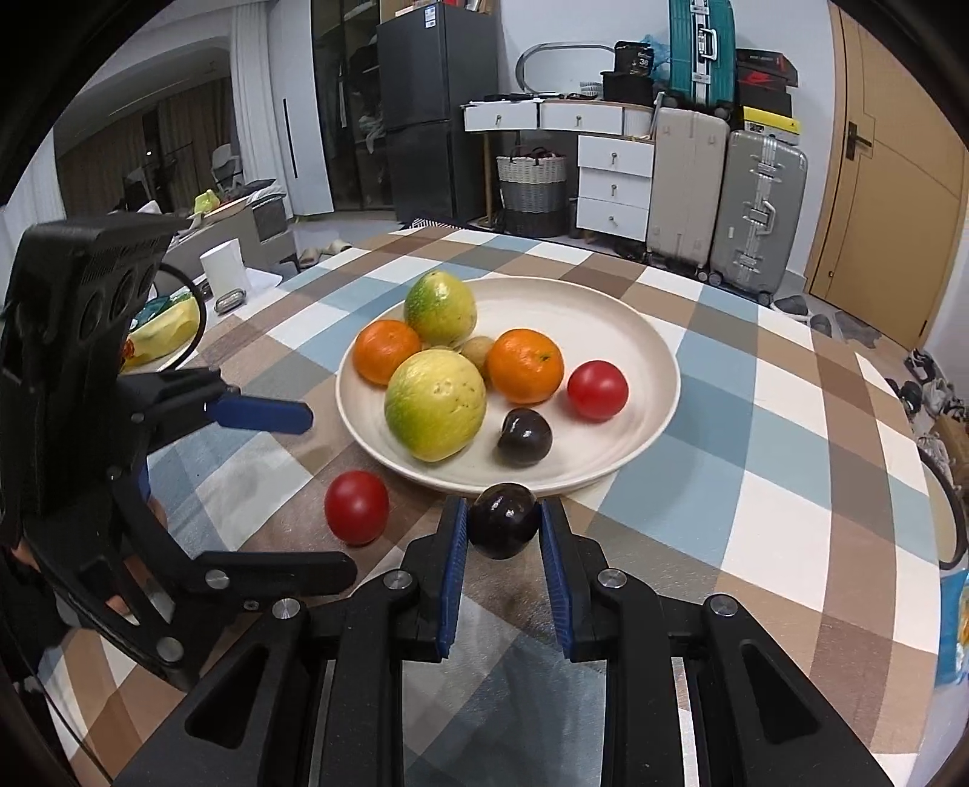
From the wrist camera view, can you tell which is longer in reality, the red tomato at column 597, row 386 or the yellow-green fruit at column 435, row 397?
the yellow-green fruit

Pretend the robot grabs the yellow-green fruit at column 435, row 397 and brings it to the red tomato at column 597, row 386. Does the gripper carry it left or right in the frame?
right

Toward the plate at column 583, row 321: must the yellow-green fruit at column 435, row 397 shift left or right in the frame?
right

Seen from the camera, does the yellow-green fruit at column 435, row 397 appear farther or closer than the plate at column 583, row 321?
closer

